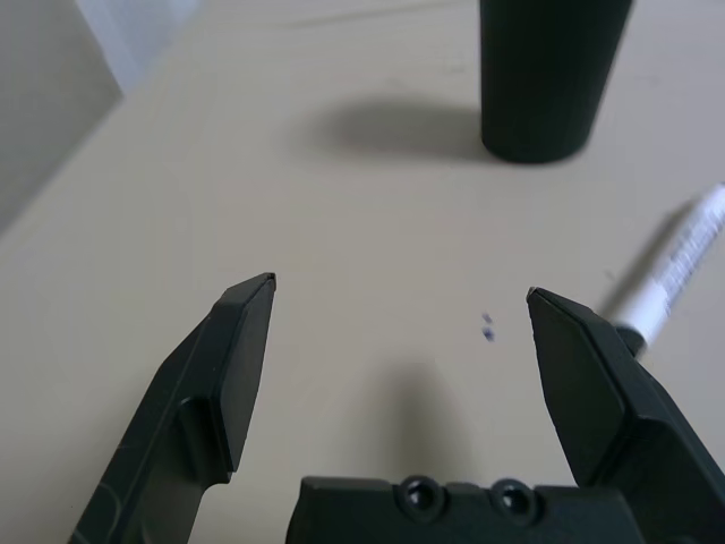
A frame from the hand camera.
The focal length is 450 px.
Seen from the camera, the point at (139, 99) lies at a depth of 0.536 m.
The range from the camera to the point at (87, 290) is 0.289 m.
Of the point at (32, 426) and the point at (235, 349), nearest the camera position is the point at (235, 349).
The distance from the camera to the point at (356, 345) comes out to 0.215 m.
